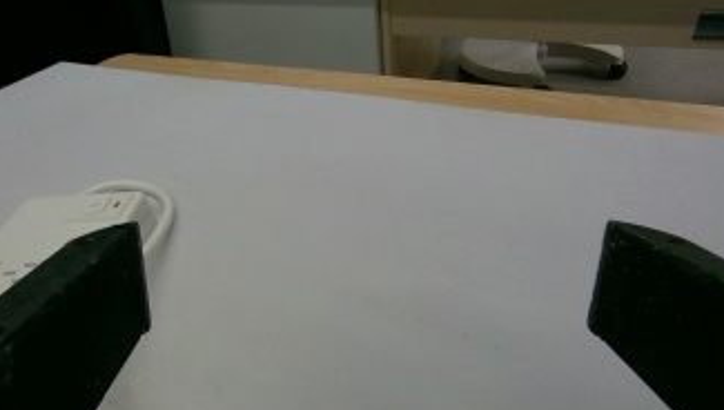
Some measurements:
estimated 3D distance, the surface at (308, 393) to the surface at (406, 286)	79 mm
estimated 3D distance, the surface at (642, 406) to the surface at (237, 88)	447 mm
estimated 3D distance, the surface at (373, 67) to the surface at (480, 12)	366 mm
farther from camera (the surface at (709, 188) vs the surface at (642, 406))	the surface at (709, 188)
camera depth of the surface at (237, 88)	512 mm
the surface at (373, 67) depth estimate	1577 mm
